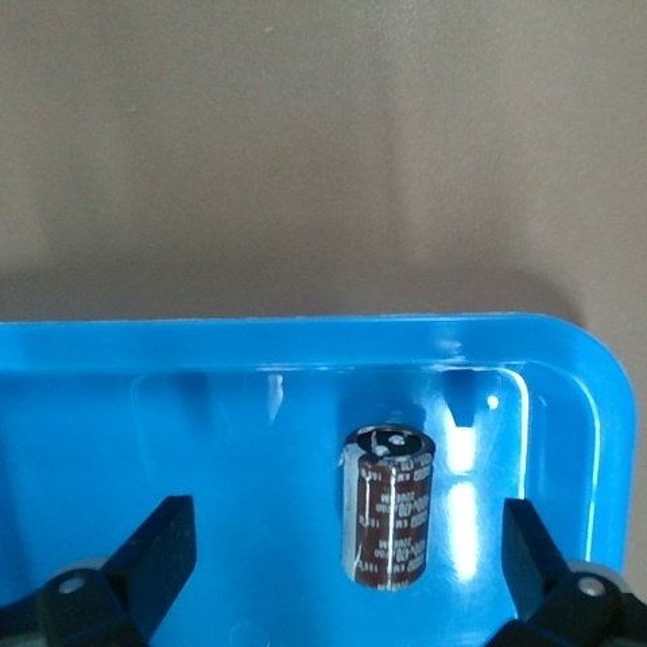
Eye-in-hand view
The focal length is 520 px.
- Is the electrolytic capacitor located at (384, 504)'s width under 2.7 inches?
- Yes.
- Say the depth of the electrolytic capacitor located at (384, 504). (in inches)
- 6.3 inches.
